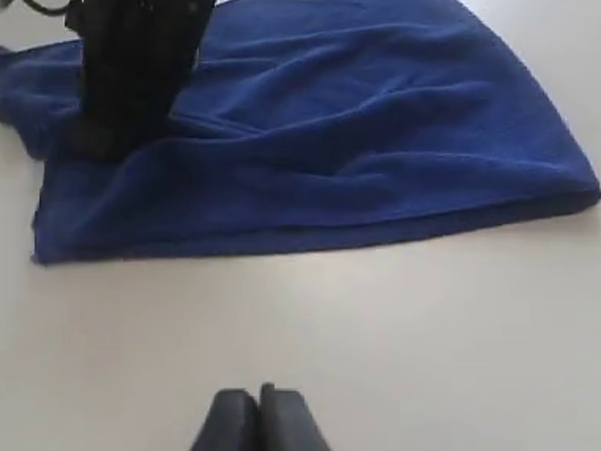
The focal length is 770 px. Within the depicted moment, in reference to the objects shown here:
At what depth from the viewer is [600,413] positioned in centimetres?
35.2

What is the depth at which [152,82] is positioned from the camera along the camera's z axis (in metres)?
0.436

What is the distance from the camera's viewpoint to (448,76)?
0.514 meters

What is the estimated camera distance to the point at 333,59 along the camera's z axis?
1.730 feet

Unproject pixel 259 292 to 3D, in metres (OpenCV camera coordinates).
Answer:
(-0.022, 0.036, 0.410)

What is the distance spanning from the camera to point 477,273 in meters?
0.411

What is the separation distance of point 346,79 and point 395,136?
0.064m

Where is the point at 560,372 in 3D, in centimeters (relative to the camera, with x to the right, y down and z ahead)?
(11.9, 6.8, 36.7)

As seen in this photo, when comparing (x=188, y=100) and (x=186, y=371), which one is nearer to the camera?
(x=186, y=371)

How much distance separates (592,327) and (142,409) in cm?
21.8

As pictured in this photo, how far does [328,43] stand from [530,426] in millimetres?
295

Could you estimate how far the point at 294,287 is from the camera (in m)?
0.411

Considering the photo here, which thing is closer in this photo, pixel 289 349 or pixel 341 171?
pixel 289 349

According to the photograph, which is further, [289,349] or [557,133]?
[557,133]

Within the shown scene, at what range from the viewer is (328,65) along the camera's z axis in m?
0.526

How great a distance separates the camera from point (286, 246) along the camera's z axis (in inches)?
16.82

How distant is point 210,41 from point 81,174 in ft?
0.513

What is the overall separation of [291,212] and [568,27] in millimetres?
259

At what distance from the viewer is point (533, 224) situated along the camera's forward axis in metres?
0.432

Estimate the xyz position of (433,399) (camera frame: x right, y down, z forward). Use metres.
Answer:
(0.060, 0.080, 0.360)

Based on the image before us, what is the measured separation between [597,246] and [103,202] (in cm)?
27.0
